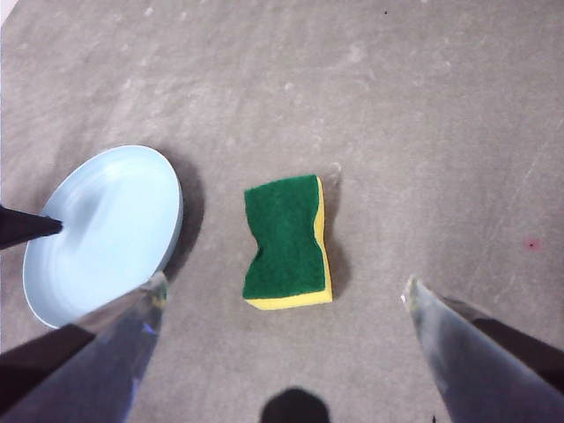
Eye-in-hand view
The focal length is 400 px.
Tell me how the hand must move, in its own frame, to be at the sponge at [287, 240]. 1 mm left, 61 mm down, 164 mm forward
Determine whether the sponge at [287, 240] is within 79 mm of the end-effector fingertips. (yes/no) no
